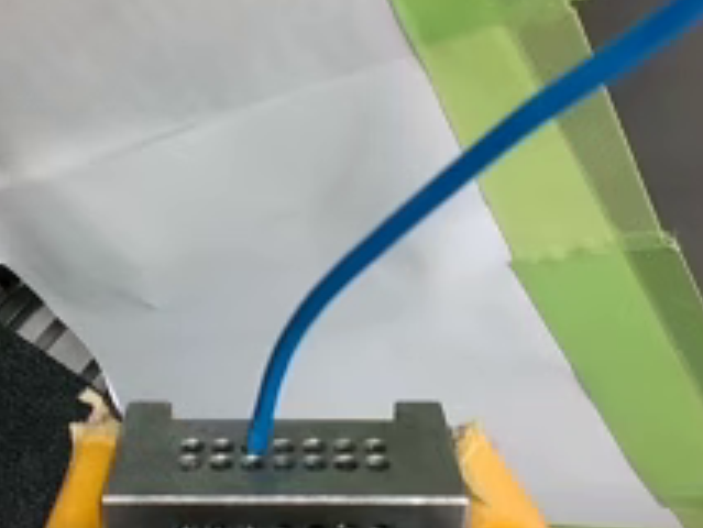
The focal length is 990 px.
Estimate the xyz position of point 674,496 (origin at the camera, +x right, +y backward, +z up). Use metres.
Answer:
(0.103, -0.324, -0.074)

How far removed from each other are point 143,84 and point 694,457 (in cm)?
20.0

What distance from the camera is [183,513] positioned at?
4.63 inches

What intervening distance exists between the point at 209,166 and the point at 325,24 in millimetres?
79

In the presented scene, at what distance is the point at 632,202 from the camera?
0.248 meters

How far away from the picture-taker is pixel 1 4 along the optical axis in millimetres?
309

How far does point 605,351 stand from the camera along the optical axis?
0.287 metres

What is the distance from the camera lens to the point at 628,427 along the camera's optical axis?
0.306 meters

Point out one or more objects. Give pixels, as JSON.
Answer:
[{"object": "blue cable", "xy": [483, 150]}]

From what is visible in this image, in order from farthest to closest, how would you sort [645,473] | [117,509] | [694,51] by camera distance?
[645,473]
[694,51]
[117,509]

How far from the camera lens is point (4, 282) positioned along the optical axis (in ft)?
1.575

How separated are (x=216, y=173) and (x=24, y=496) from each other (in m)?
0.217

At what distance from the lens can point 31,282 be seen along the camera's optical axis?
438mm

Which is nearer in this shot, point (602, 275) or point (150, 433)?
point (150, 433)

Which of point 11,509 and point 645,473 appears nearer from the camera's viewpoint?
point 645,473

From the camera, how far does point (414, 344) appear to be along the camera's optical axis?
12.63 inches

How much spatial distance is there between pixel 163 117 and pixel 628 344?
153 millimetres

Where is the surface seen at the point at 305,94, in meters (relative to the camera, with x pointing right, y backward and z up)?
(-0.013, -0.270, 0.045)
